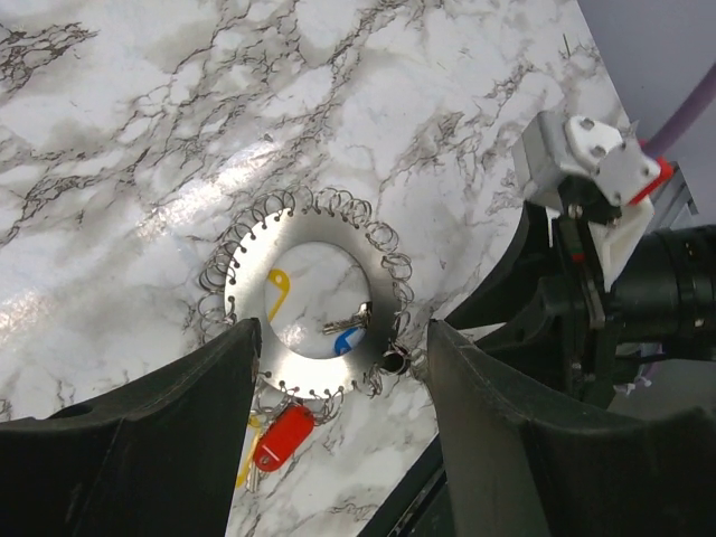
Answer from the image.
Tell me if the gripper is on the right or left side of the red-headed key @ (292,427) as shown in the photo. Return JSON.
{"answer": "right"}
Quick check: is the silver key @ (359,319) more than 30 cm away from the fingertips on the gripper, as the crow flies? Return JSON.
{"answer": false}
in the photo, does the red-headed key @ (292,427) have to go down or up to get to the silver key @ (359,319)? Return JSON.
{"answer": "up"}
